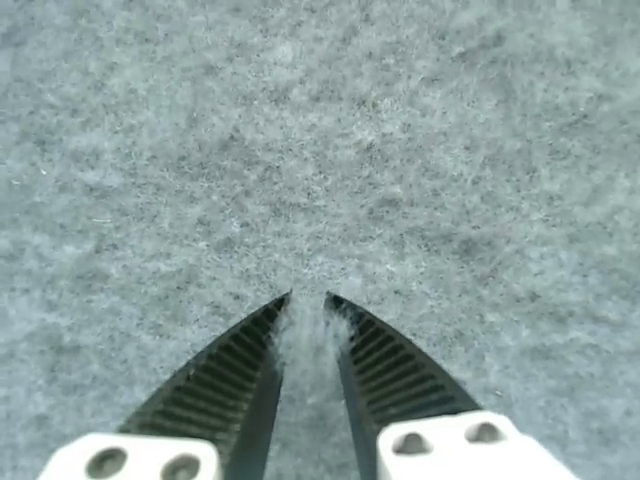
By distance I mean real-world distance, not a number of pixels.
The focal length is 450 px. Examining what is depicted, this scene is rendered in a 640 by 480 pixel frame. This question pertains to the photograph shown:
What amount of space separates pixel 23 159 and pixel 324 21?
0.351ft

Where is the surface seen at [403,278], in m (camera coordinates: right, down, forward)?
(0.025, 0.012, 0.136)

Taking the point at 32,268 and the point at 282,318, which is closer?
the point at 282,318

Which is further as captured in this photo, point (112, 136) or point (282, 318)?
point (112, 136)

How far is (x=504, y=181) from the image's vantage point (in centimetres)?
13.7

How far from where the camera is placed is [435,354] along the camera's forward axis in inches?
5.26

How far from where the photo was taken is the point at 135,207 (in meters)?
0.14

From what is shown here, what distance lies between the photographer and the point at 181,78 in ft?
0.48

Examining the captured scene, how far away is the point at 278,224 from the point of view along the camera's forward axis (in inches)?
5.51

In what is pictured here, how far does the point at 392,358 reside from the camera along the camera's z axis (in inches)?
3.96

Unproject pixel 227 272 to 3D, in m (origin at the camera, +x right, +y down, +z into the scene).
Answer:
(-0.028, 0.011, 0.139)

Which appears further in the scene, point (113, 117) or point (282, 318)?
point (113, 117)

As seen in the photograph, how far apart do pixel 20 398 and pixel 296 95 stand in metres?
0.13

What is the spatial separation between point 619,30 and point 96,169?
170 millimetres

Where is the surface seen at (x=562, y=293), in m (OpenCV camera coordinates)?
(0.071, 0.016, 0.133)

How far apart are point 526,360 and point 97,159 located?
14.5cm

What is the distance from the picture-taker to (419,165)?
0.14 metres

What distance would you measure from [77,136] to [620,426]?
0.19 m

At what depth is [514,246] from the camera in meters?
0.14

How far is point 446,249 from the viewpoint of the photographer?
13.6cm

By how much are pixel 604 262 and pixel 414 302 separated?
5.7 centimetres
